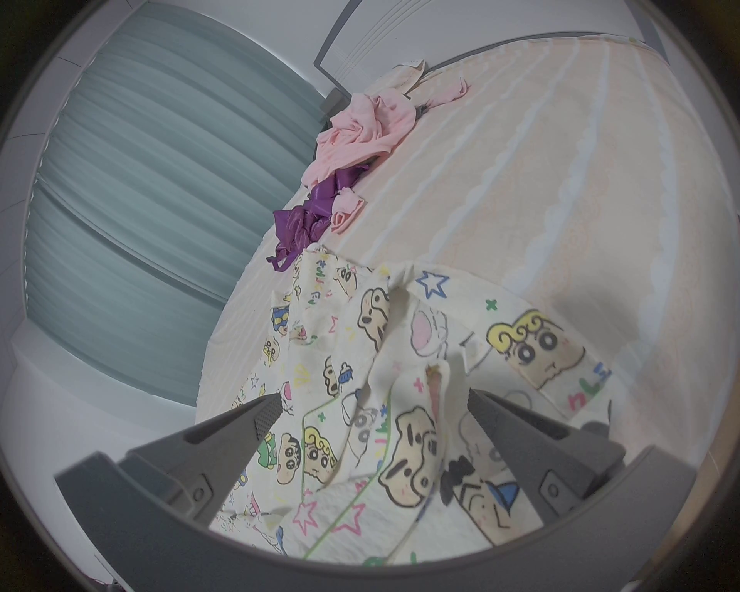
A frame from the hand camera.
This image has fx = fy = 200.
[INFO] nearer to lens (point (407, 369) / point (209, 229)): point (407, 369)
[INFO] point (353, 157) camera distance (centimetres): 31.9
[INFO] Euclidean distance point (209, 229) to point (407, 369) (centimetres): 162.6
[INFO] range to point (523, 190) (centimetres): 12.3
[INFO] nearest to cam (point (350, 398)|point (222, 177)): point (350, 398)
